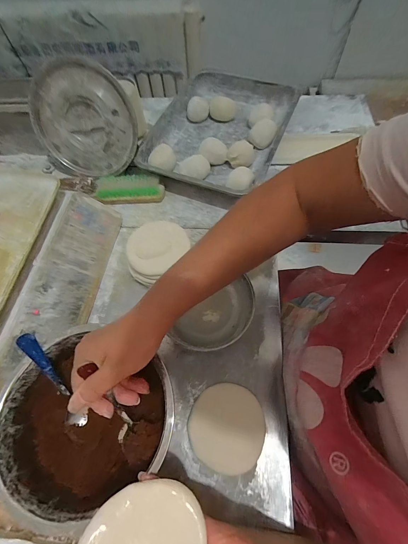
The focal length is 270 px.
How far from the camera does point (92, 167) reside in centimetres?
55.8

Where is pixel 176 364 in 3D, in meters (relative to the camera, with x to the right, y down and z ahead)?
(-0.042, 0.139, 0.404)

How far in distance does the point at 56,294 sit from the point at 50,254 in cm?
6.5

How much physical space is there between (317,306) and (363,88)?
57.04 inches

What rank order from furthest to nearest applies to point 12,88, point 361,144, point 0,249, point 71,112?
point 12,88
point 71,112
point 0,249
point 361,144

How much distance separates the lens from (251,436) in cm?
37.1

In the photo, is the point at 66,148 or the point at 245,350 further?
the point at 66,148

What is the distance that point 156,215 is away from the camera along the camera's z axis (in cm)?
54.0

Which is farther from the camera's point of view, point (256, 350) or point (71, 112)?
point (71, 112)

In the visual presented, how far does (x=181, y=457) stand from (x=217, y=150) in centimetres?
54.0

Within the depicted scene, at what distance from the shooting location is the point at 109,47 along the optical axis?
3.580ft

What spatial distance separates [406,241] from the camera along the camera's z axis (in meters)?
0.232

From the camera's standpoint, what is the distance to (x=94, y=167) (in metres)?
0.558

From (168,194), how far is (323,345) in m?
0.406

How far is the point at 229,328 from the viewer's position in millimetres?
400

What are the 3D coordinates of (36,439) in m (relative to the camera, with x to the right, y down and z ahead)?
(-0.213, 0.214, 0.343)

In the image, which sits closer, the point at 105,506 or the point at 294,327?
the point at 105,506

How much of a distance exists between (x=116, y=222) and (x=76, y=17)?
105.9 cm

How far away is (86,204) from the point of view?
479 millimetres

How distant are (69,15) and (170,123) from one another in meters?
0.860

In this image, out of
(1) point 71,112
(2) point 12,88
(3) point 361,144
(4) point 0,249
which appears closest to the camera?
(3) point 361,144

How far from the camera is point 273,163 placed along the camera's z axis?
0.571 m

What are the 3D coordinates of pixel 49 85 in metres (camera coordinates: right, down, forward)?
(-0.271, -0.328, 0.473)
